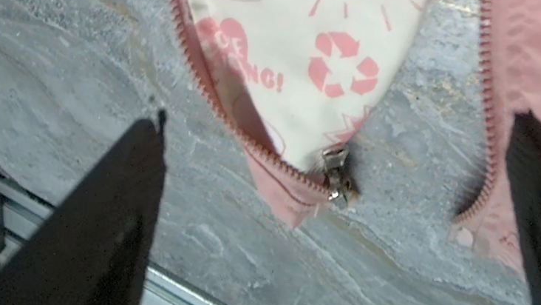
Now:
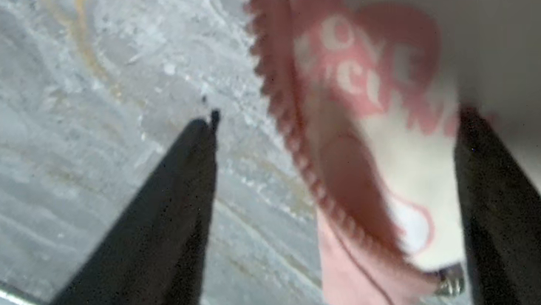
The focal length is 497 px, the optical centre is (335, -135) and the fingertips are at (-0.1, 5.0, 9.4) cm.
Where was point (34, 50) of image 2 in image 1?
[133, 88]
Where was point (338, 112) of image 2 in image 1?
[235, 81]
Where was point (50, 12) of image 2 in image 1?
[136, 64]
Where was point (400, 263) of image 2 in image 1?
[280, 162]
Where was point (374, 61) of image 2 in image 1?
[235, 51]
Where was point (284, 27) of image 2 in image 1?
[195, 39]
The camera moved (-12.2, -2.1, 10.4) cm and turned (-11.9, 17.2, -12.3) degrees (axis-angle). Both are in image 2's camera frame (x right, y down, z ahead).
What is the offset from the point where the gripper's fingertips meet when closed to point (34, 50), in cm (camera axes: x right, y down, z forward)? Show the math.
Same point in image 1: (133, 88)
Lens distortion: small
With the camera's turn undone = (133, 88) rotated by (11.9, -17.2, 12.3) degrees = (-90, -66)
Parallax in x = -90 − 34 = -124 px
Pixels from centre = -90 − 335 = -425 px
Depth = (focal length × move right − pixels from centre × move ahead) / parallax = (497 × (-12.2) − (-425) × 10.4) / (-124) = (-6063.4 − (-4420)) / (-124) = -1643.4 / (-124) = 13.3 cm
Right of the camera ≈ -8.1 cm
Down from the camera ≈ 4.6 cm
Offset = (right, down, depth) − fingertips = (-8.1, 4.6, 13.3) − (-0.1, 5.0, 9.4) = (-8.0, -0.4, 3.9) cm
Is that point where the fingertips would close? no
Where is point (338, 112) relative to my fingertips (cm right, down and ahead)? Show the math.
Same point in image 1: (235, 81)
Lens distortion: small
With the camera's turn undone = (235, 81) rotated by (11.9, -17.2, 12.3) degrees = (40, -58)
Parallax in x = 40 − 338 = -298 px
Pixels from centre = 40 − 335 = -295 px
Depth = (focal length × move right − pixels from centre × move ahead) / parallax = (497 × (-12.2) − (-295) × 10.4) / (-298) = (-6063.4 − (-3068)) / (-298) = -2995.4 / (-298) = 10.1 cm
Right of the camera ≈ 0.1 cm
Down from the camera ≈ 4.7 cm
Offset = (right, down, depth) − fingertips = (0.1, 4.7, 10.1) − (-0.1, 5.0, 9.4) = (0.2, -0.3, 0.7) cm
Is that point where the fingertips would close? maybe
